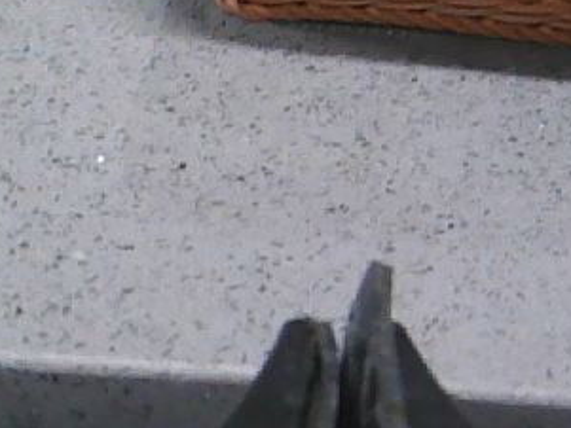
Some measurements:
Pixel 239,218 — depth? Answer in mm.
232 mm.
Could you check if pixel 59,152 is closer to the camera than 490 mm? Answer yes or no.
Yes.
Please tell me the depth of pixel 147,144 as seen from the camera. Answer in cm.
25.4 cm.
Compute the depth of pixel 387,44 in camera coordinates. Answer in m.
0.310 m.
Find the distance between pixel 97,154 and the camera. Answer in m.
0.248 m.
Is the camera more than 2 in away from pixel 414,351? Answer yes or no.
Yes.
